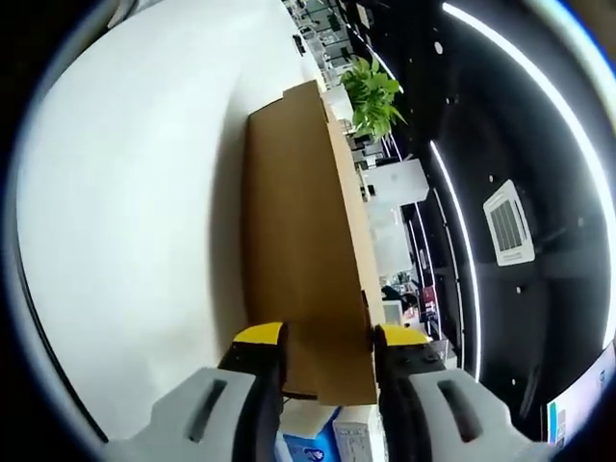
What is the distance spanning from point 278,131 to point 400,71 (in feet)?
18.08

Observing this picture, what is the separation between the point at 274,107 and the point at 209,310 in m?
0.20

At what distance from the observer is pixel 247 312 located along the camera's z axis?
146mm

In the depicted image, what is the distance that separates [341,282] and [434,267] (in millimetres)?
6180

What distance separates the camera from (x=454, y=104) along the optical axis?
2.29 meters

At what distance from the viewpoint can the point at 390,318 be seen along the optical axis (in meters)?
2.33

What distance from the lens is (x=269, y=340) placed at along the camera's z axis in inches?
3.33

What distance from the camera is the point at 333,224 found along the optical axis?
12.5 cm

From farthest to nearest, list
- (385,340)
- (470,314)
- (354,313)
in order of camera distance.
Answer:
(470,314) → (354,313) → (385,340)

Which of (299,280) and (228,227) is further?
(228,227)

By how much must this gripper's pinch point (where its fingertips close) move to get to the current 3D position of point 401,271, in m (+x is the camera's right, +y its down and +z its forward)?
(0.458, 0.164, 1.001)

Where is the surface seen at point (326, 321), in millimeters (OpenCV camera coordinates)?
(2, 52, 113)

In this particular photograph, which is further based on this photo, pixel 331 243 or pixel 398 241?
pixel 398 241

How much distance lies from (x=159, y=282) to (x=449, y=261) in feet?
19.29

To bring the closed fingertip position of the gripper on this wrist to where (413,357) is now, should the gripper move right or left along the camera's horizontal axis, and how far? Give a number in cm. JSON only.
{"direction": "right", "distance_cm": 2.7}

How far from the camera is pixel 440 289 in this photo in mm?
5058

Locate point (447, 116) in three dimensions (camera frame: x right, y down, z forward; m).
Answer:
(2.262, -2.147, 2.716)

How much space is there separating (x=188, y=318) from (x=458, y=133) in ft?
12.74

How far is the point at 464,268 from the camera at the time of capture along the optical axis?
12.439 ft

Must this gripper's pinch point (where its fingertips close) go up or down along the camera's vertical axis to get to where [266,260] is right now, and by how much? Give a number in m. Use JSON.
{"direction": "up", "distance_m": 0.037}

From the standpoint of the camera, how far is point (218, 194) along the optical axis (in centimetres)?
15.0

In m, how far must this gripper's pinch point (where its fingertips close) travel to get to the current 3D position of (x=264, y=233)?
0.08

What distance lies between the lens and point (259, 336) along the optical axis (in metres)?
0.09

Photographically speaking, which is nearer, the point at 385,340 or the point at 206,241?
the point at 385,340

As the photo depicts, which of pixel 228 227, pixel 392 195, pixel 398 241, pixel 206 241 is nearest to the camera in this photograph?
pixel 206 241

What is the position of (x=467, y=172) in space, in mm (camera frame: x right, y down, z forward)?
(2495, -1073, 2736)

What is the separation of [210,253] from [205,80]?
177 mm
